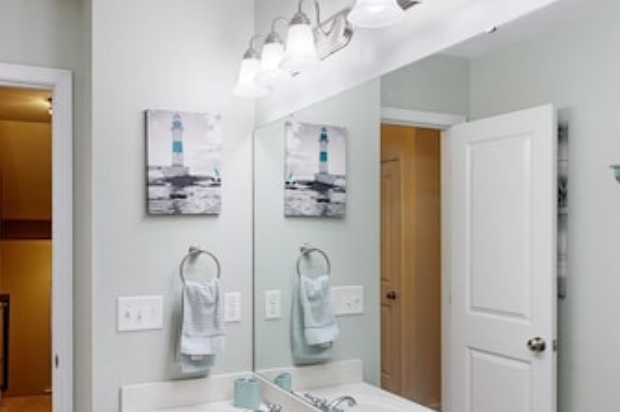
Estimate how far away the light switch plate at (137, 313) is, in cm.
210.7
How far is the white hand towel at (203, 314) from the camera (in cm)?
210.9
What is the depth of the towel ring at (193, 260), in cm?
218.6
